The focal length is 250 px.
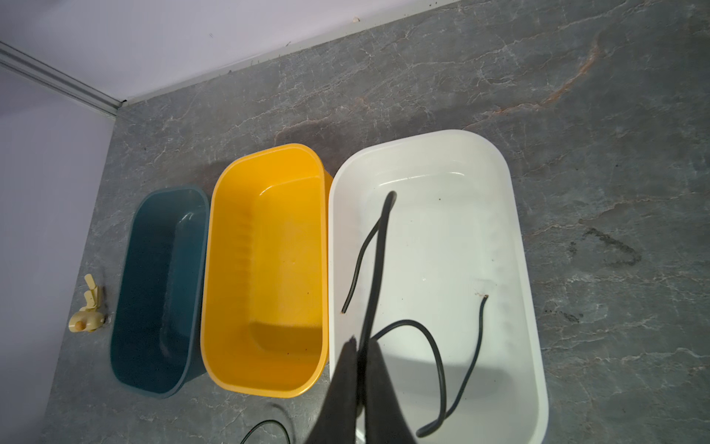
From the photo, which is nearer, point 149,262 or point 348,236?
point 348,236

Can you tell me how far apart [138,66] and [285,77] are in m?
0.358

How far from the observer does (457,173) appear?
0.269 meters

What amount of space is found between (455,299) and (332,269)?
0.127m

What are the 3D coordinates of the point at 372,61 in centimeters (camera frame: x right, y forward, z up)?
(1.9, 34.8, 19.9)

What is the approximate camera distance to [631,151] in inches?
8.91

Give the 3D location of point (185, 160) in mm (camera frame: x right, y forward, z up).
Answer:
(-323, 462, 92)

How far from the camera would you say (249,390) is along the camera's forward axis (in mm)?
246

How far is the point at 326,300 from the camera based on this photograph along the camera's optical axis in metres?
0.235

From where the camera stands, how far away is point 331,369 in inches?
3.09

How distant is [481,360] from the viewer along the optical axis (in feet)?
0.768

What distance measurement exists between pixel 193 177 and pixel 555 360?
1.812ft

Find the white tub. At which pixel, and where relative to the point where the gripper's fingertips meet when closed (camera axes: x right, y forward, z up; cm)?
(514, 232), offset (12.0, 9.5, 3.7)

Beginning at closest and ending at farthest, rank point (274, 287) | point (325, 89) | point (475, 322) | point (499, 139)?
point (475, 322)
point (499, 139)
point (274, 287)
point (325, 89)

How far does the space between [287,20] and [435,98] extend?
0.278 m

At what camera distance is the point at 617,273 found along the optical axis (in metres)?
0.214

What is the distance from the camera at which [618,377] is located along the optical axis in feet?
0.664

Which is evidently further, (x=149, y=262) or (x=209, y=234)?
(x=149, y=262)
